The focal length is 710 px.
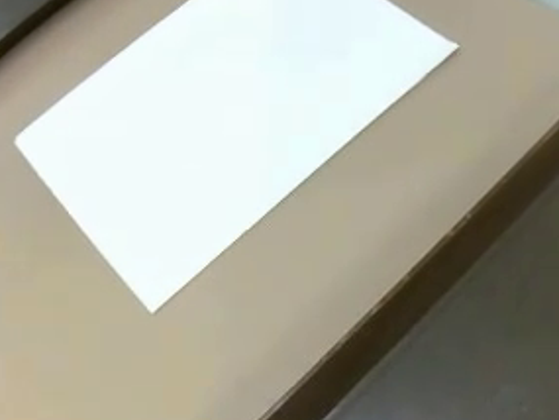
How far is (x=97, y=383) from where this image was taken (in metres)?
0.45

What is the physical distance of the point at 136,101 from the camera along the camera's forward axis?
0.56 meters

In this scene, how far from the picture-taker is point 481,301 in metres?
0.42

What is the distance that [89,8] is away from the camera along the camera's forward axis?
62.2 centimetres

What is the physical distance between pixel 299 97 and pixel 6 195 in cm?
24.3

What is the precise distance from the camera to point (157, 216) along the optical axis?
1.635 feet

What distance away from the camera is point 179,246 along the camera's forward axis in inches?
19.03

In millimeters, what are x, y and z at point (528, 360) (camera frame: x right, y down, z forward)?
(146, 88, 393)

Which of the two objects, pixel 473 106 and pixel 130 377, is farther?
pixel 473 106

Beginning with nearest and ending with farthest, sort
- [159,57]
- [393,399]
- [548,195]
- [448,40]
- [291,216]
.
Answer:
[393,399] → [548,195] → [291,216] → [448,40] → [159,57]

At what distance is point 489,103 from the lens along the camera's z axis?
491 mm

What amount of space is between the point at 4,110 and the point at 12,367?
0.766 feet

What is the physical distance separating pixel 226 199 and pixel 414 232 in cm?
13.3

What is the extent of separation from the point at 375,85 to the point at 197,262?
183 millimetres

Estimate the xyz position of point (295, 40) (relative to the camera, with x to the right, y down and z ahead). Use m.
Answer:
(0.011, -0.135, 0.553)

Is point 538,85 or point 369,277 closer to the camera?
point 369,277

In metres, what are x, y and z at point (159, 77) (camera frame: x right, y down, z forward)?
(-0.098, -0.107, 0.562)

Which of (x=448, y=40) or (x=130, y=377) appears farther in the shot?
(x=448, y=40)

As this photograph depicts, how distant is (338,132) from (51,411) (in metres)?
0.28

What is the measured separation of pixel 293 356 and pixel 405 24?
27.5cm

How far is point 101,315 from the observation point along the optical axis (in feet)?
1.54

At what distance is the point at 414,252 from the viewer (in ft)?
1.47

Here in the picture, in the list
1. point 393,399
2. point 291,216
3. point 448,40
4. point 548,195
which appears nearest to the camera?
point 393,399
